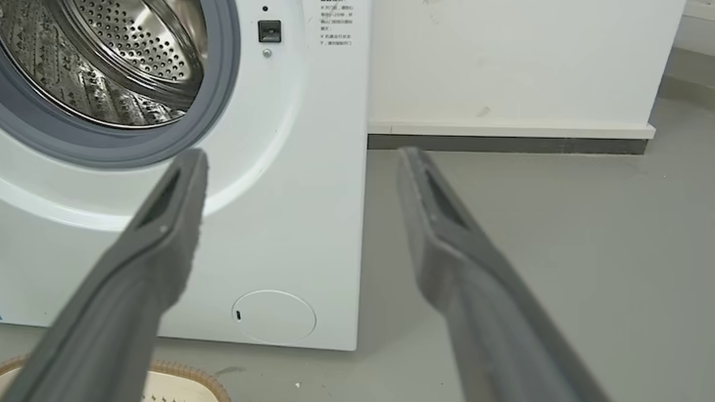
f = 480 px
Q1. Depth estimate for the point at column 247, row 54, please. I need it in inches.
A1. 18.1in.

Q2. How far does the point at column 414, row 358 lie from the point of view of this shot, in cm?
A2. 75.0cm.

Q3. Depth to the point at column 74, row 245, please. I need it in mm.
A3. 595mm.

